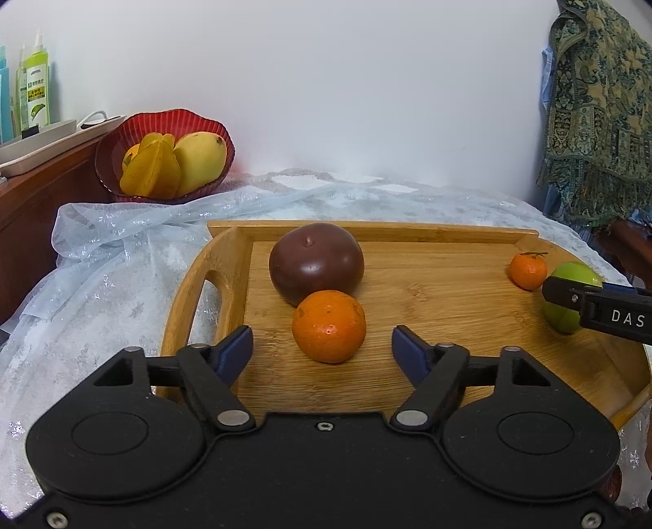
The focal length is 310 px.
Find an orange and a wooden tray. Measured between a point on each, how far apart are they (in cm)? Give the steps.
Orange: pixel (328, 326), depth: about 15.9 cm
Wooden tray: pixel (448, 293), depth: about 23.7 cm
Gap across the image: about 10.0 cm
Depth gap = 23.7 - 15.9 = 7.8 cm
Total distance = sqrt(gap across the image^2 + depth gap^2) = sqrt(10.0^2 + 7.8^2) = 12.7 cm
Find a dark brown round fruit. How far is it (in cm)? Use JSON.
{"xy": [316, 263], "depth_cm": 19.2}
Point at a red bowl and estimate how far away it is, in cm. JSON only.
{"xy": [171, 122], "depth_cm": 44.4}
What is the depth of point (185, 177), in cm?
36.1
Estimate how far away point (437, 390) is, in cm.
7.1
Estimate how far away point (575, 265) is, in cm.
19.0
